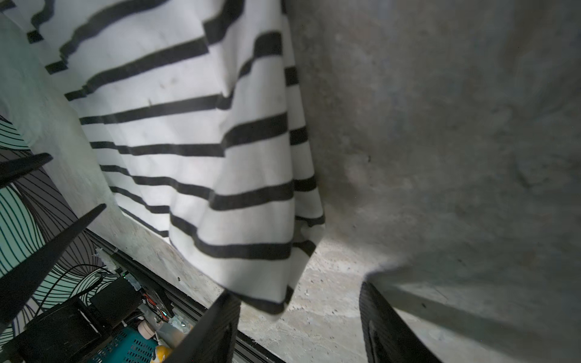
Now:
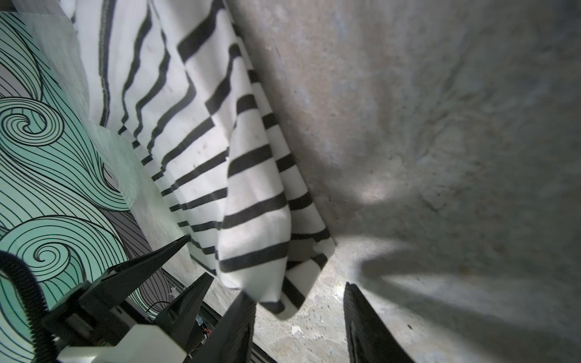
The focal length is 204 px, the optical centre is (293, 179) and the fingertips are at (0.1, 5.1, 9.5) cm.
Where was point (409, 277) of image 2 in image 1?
[448, 257]
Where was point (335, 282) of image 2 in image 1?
[340, 257]
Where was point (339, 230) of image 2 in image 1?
[369, 200]
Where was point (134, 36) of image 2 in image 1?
out of view
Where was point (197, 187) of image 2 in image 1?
[150, 131]
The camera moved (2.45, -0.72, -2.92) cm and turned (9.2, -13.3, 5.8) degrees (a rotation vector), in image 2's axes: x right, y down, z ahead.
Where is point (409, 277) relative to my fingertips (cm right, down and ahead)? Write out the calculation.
In image 1: (448, 257)
Lens distortion: small
With the camera's turn undone = (448, 257) rotated by (-9.2, 13.3, -5.8) degrees = (574, 300)
Disparity in x = 574 − 409 = 165 px
Pixels from centre = 574 − 293 = 281 px
Depth = (focal length × move right − pixels from centre × move ahead) ÷ disparity = (204 × 2.45 − 281 × (-2.92)) ÷ 165 = (499.8 − (-820.52)) ÷ 165 = 1320.32 ÷ 165 = 8.0 cm
Right of the camera ≈ 4.5 cm
Down from the camera ≈ 3.6 cm
From the fingertips = (right, down, depth) − fingertips = (4.5, 3.6, 8.0) − (0.1, 5.1, 9.5) = (4.4, -1.5, -1.5) cm
Would the fingertips close on that exact spot? no
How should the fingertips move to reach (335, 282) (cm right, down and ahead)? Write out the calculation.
In image 1: (340, 257)
Lens distortion: small
With the camera's turn undone = (340, 257) rotated by (-9.2, 13.3, -5.8) degrees = (412, 298)
Disparity in x = 412 − 335 = 77 px
Pixels from centre = 412 − 293 = 119 px
Depth = (focal length × move right − pixels from centre × move ahead) ÷ disparity = (204 × 2.45 − 119 × (-2.92)) ÷ 77 = (499.8 − (-347.48)) ÷ 77 = 847.28 ÷ 77 = 11.0 cm
Right of the camera ≈ 2.2 cm
Down from the camera ≈ 5.2 cm
From the fingertips = (right, down, depth) − fingertips = (2.2, 5.2, 11.0) − (0.1, 5.1, 9.5) = (2.1, 0.1, 1.5) cm
Would the fingertips close on that exact spot? maybe
